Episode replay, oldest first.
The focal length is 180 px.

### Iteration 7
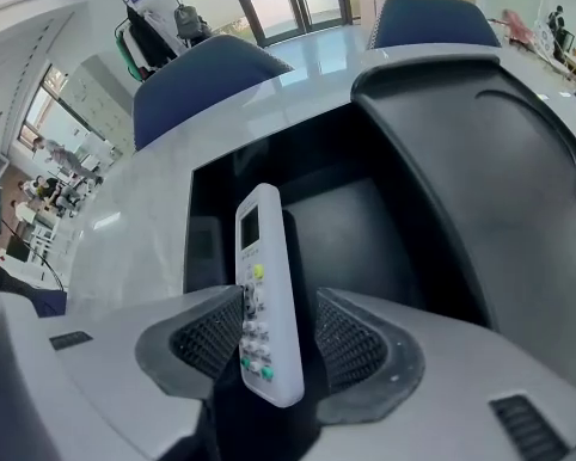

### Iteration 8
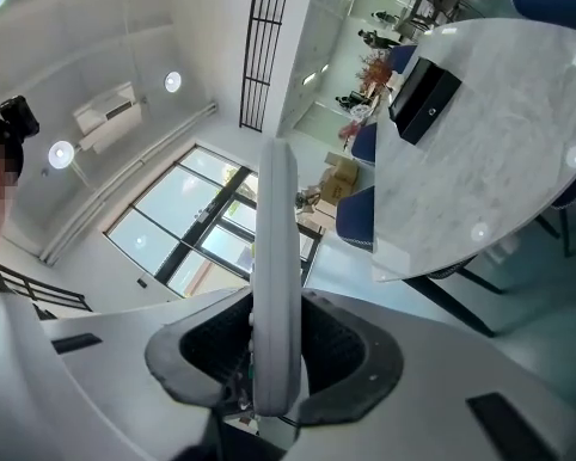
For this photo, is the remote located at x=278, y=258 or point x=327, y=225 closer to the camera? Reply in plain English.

The remote located at x=278, y=258 sits closer.

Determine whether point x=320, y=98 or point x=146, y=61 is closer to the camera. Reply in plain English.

Point x=146, y=61.

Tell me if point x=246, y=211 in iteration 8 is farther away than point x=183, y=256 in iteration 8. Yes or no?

Yes

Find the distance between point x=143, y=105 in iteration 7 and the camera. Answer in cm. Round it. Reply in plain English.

The depth is 26 cm.

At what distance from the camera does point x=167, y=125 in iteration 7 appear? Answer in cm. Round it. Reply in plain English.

It's about 29 cm away.

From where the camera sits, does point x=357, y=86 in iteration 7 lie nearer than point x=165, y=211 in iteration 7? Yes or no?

Yes

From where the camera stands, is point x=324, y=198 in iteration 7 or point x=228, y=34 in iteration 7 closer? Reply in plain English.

Point x=324, y=198 in iteration 7 is nearer.

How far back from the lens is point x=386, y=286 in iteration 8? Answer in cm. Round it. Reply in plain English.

223 cm from the camera.

